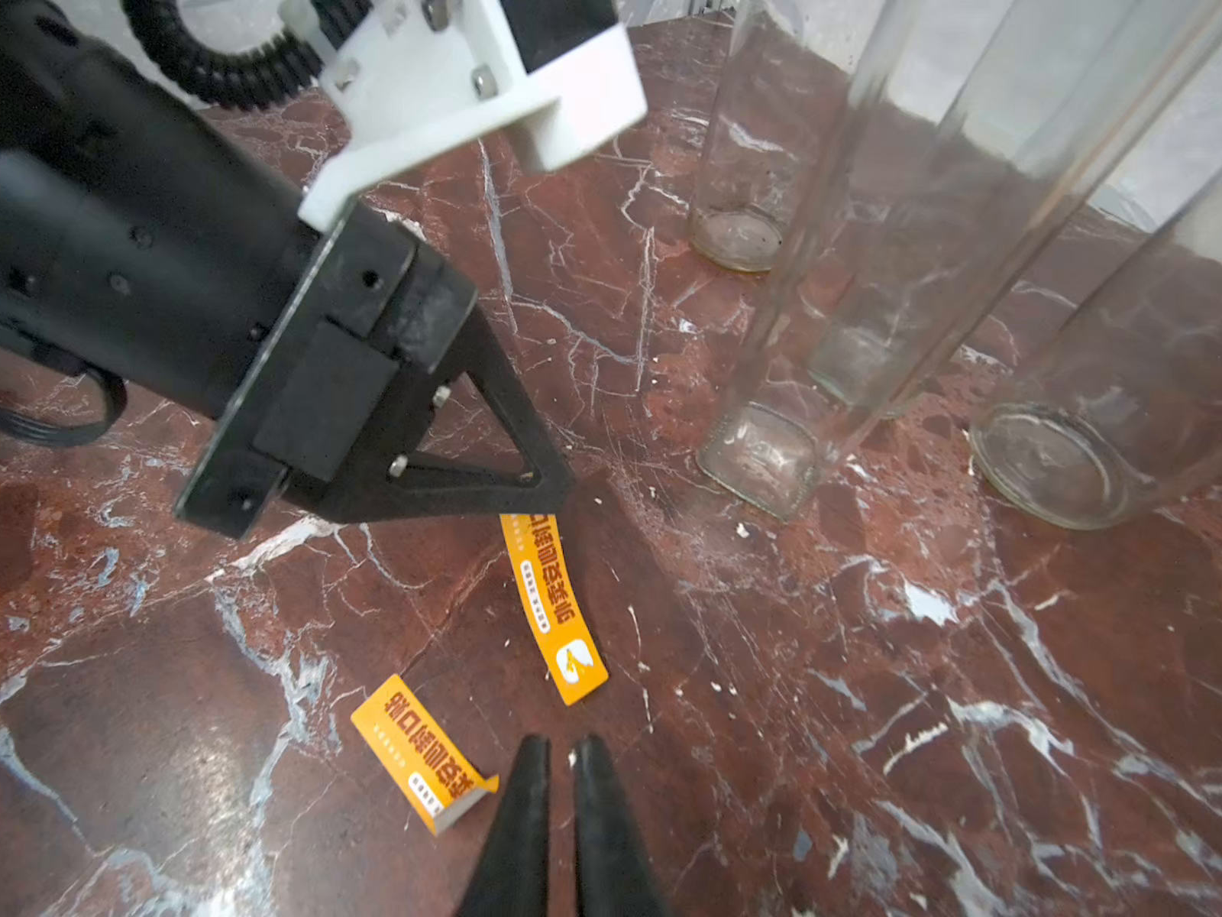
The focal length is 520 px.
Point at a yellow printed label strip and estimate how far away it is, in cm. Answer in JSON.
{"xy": [430, 769], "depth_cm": 17.5}
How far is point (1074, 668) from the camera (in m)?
0.203
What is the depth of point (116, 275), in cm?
9.8
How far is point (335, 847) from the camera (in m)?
0.163
